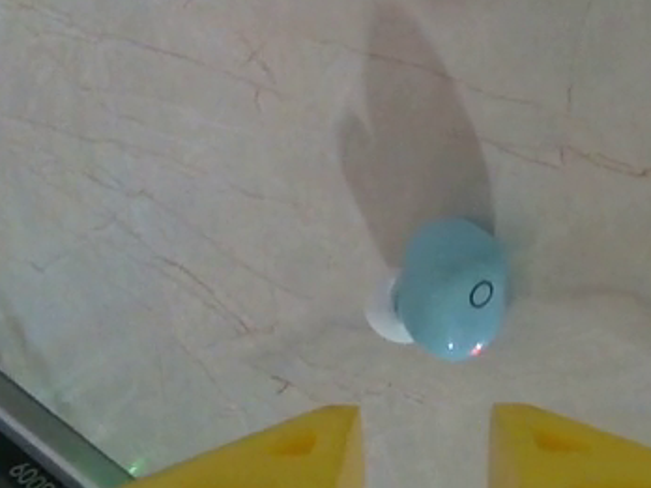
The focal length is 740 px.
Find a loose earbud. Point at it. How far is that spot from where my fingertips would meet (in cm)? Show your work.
Where the fingertips would meet: at (424, 442), depth ≈ 9.3 cm
Loose earbud: at (453, 292), depth ≈ 10.5 cm
Forward = object depth − fingertip depth = 10.5 − 9.3 = 1.2 cm
Right of the fingertips ≈ 0.4 cm
Down from the fingertips ≈ -1.7 cm
Straight-line distance = √(forward² + right² + down²) = √(1.2² + 0.4² + (-1.7)²) = 2.1 cm
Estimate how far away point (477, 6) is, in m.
0.10
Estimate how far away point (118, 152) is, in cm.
15.6
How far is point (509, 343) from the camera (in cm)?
11.7
